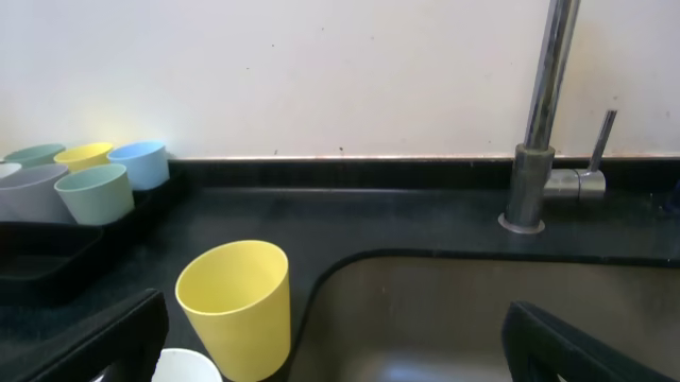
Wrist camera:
Q1. To set a block down between the faucet and the yellow cup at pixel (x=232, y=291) in the image, which side of the faucet should it go on, right or left?
A1. Left.

Q2. Starting at the faucet in the picture, which direction, right or left, leads horizontally to the yellow cup?
A2. Left.

Q3. Cropping in from just one edge, from which edge, bottom or top, would the faucet survive longer than the yellow cup?
A3. Bottom.

